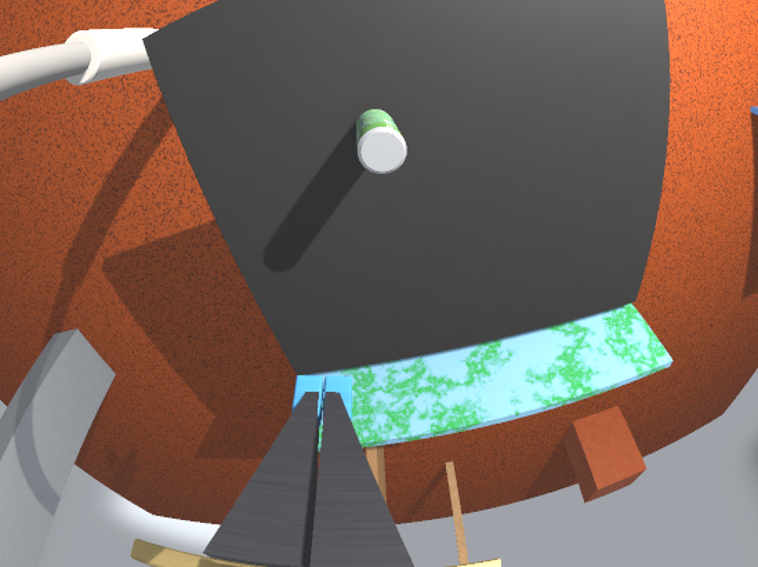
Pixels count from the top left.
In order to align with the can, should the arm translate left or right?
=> right
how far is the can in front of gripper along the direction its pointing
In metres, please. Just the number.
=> 0.290
